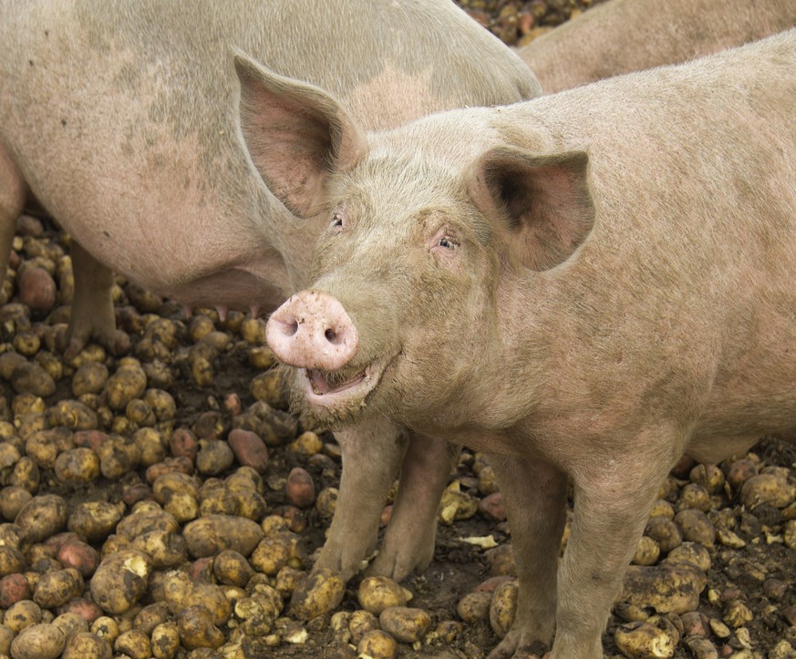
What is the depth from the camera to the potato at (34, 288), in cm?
541.0
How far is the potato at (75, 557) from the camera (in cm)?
396.7
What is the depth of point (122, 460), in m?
4.469
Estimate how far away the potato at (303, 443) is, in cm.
467.2
